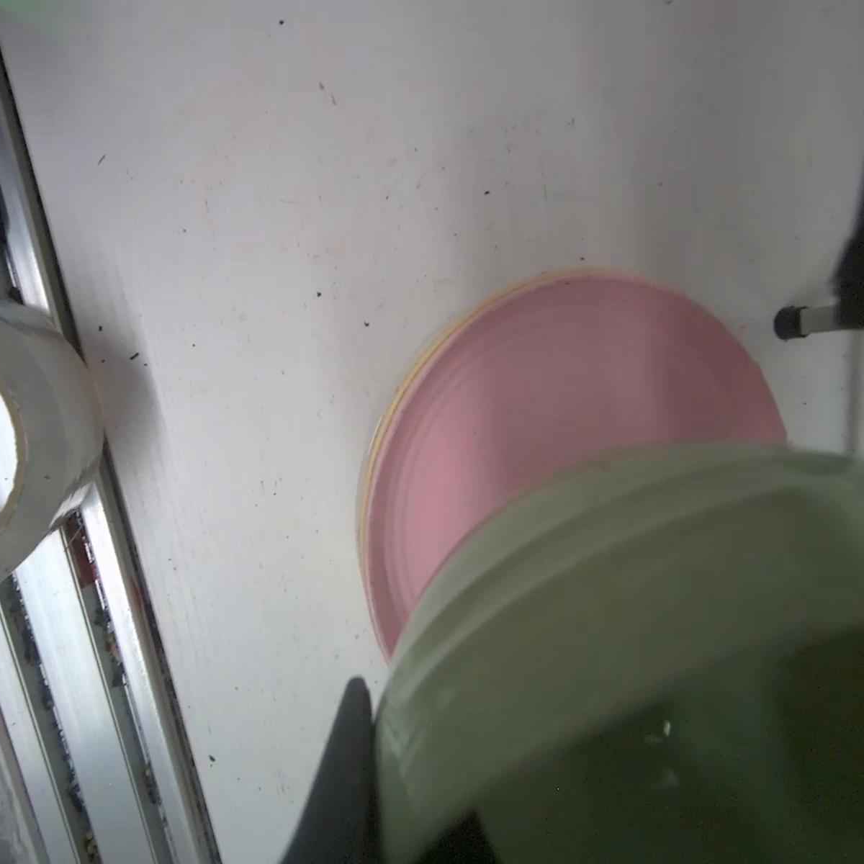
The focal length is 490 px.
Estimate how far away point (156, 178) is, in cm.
19.6
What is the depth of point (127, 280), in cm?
19.8
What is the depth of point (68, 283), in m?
0.19
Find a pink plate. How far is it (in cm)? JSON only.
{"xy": [590, 364], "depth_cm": 21.6}
